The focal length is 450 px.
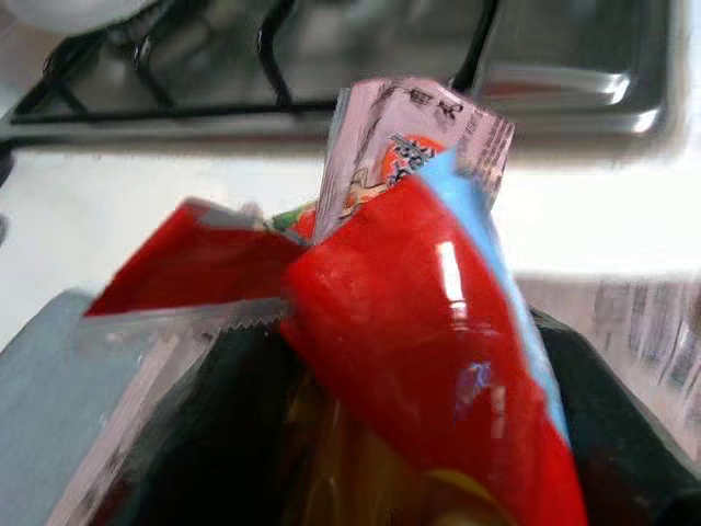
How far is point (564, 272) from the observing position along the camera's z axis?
0.153 m

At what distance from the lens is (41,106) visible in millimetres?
352

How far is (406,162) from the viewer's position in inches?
3.21

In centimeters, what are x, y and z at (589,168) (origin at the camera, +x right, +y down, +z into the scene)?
(8.7, -3.4, 16.5)

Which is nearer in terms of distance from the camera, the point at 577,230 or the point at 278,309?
the point at 278,309

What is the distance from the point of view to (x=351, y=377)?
61mm

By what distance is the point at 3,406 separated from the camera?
0.704ft

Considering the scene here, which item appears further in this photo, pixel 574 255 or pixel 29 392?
pixel 29 392

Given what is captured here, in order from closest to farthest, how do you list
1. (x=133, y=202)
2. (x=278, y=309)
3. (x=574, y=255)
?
(x=278, y=309), (x=574, y=255), (x=133, y=202)

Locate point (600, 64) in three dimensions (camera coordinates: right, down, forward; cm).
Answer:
(9.7, -7.7, 17.4)

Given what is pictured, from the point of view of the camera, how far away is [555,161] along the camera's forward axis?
0.170 metres

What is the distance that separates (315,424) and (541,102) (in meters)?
0.161

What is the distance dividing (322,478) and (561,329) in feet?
0.146

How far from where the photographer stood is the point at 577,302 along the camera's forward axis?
146mm

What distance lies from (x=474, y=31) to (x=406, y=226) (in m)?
0.188

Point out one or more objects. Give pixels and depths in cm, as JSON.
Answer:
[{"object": "pink-edged packet", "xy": [423, 125], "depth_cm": 8.8}]

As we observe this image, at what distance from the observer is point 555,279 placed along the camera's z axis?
0.501 ft

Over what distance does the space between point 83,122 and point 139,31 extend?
7.9cm
